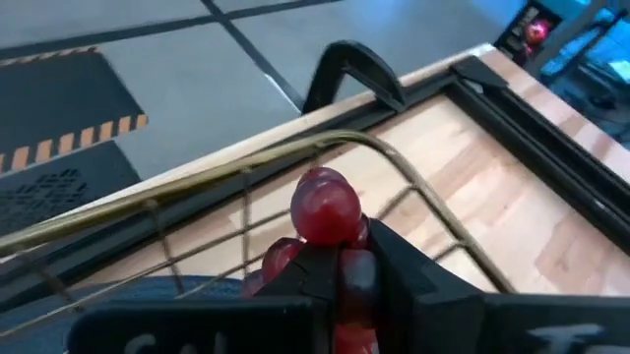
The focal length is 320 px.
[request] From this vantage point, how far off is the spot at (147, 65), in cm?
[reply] That's 138.3 centimetres.
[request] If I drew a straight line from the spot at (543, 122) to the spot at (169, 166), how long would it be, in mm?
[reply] Straight line: 1101 millimetres.
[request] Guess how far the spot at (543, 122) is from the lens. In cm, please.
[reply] Roughly 37.0 centimetres.
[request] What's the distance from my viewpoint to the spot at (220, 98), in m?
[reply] 1.381 metres or so.
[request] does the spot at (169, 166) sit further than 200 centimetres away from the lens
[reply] no
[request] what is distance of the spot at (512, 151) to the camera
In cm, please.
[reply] Roughly 35.1 centimetres.
